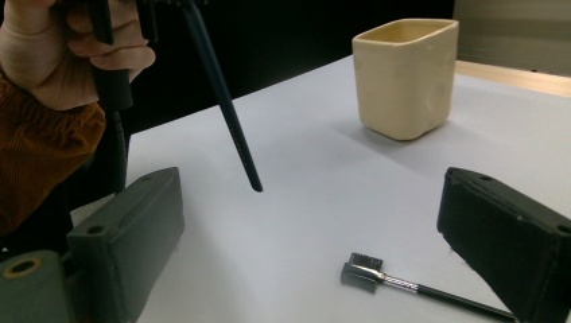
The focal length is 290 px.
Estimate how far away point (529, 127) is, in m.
0.297
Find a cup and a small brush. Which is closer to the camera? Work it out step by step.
Cup: at (406, 50), depth ≈ 26.4 cm
Small brush: at (364, 276), depth ≈ 20.1 cm
Comparison: 20.1 < 26.4
Closer: small brush
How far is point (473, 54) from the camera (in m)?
1.401
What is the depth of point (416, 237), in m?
0.221
